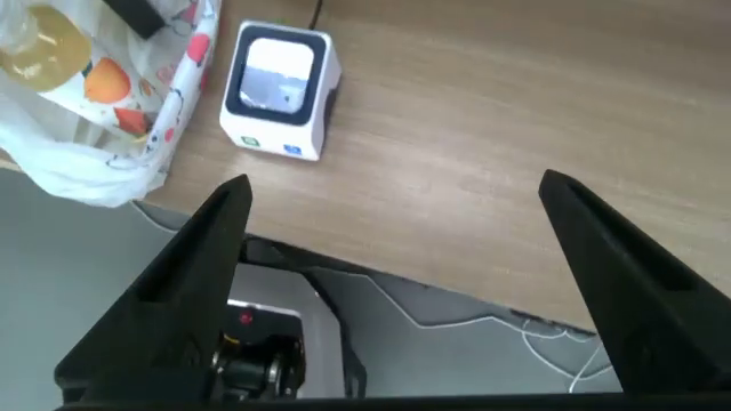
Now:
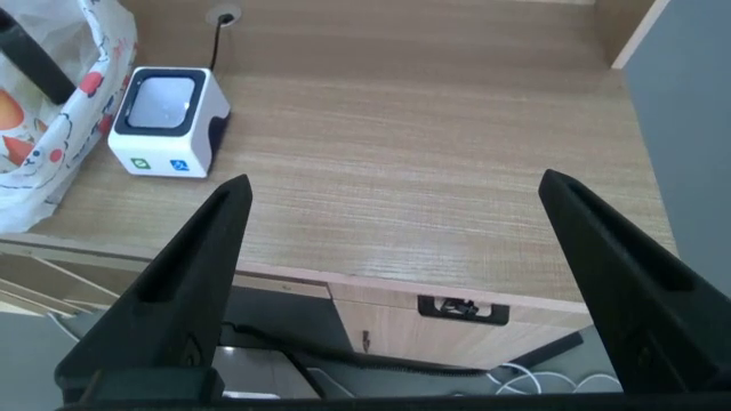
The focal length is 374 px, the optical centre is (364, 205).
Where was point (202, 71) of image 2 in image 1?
[321, 37]
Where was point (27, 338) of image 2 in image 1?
[109, 218]
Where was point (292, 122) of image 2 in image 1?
[409, 97]
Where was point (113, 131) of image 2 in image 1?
[225, 108]
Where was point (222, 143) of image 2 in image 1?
[332, 117]
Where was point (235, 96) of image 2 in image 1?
[344, 50]
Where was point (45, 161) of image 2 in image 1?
[161, 143]
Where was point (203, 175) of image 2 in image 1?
[316, 158]
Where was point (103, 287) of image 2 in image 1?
hidden
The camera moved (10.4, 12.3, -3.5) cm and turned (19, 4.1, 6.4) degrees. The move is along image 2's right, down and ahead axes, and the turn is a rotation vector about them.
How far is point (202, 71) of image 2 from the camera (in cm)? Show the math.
Same point in image 1: (321, 37)
Lens distortion: small
Corrected for the turn = (321, 37) rotated by (-19, -4.1, -6.4) degrees = (288, 176)
Parallax in y = 176 − 71 = 105 px
Pixels from centre = 176 − 205 = -29 px
Depth = (focal length × move down − pixels from centre × move ahead) / parallax = (374 × 12.3 − (-29) × (-3.5)) / 105 = (4600.2 − 101.5) / 105 = 4498.7 / 105 = 42.8 cm
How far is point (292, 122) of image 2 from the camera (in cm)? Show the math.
Same point in image 1: (409, 97)
Lens distortion: small
Corrected for the turn = (409, 97) rotated by (-19, -4.1, -6.4) degrees = (376, 221)
Parallax in y = 221 − 122 = 99 px
Pixels from centre = 221 − 205 = 16 px
Depth = (focal length × move down − pixels from centre × move ahead) / parallax = (374 × 12.3 − 16 × (-3.5)) / 99 = (4600.2 − (-56)) / 99 = 4656.2 / 99 = 47.0 cm
